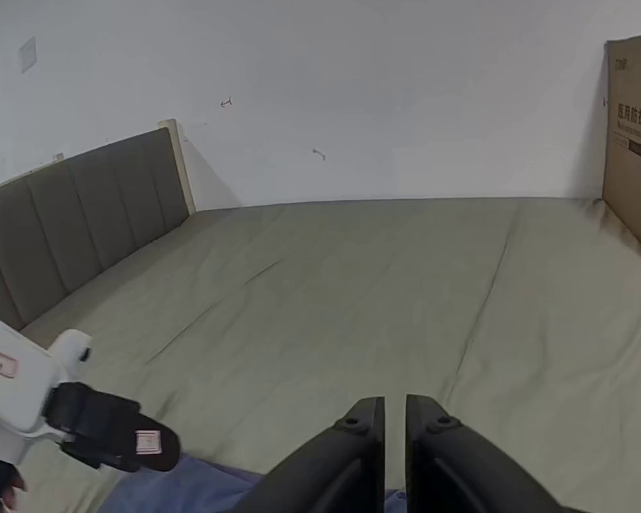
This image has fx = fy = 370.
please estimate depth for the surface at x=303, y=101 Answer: Around 116.8 centimeters.
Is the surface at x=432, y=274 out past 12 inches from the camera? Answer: Yes.
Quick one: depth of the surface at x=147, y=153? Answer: Around 124.0 centimeters.
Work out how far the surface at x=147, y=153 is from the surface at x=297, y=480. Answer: Around 138.7 centimeters.
